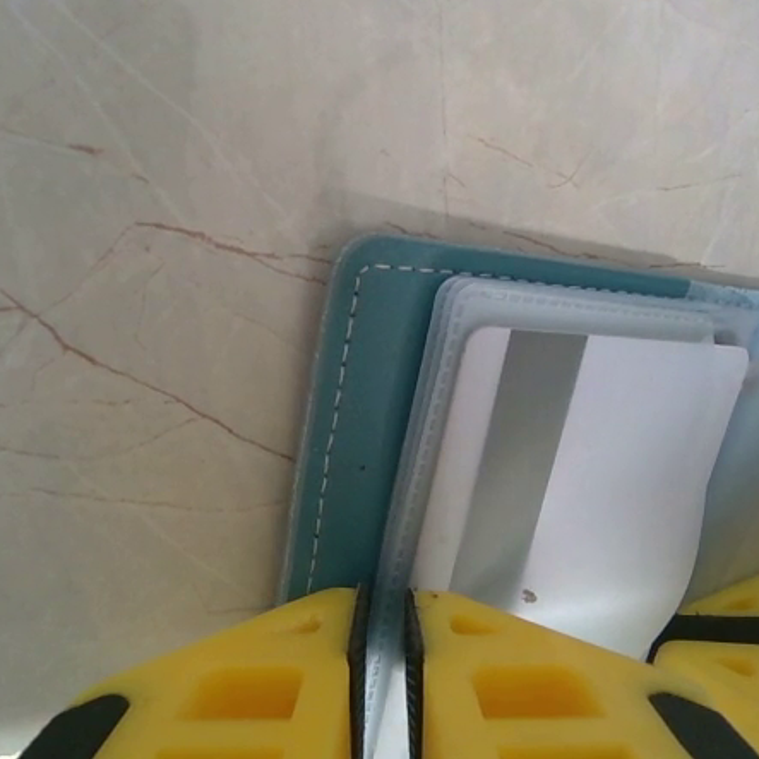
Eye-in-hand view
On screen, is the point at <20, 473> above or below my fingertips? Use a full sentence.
The point at <20, 473> appears above the fingertips in the image.
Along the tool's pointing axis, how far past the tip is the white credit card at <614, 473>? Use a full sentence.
Along where the gripper points, the separation between its tips and the white credit card at <614, 473> is 1.6cm.
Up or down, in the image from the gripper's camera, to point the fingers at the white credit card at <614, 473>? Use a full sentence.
In the wrist camera image, pointing straight at the white credit card at <614, 473> requires the gripper to move up.
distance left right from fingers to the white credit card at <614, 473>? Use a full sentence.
The off-center distance of the white credit card at <614, 473> from the gripper centerline is 3.4cm to the right.
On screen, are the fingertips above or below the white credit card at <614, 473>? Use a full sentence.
The fingertips appear below the white credit card at <614, 473> in the photo.
